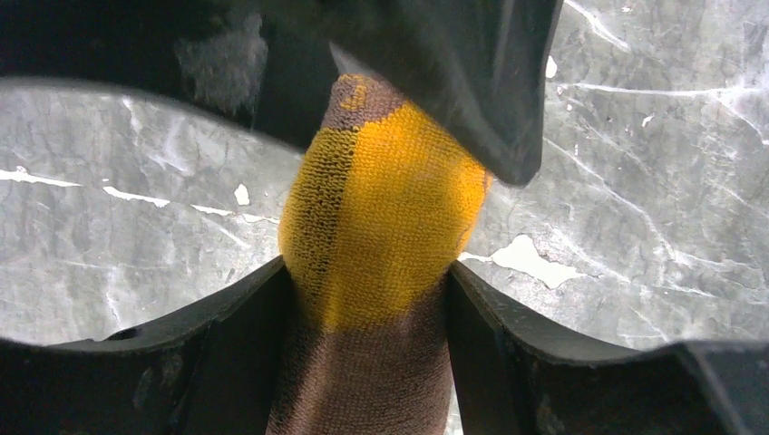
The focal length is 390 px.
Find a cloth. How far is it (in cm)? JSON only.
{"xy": [388, 194], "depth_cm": 10.8}
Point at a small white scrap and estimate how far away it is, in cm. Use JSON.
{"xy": [241, 192], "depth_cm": 17.2}
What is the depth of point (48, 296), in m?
0.180
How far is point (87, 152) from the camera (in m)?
0.173
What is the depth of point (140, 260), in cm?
17.7
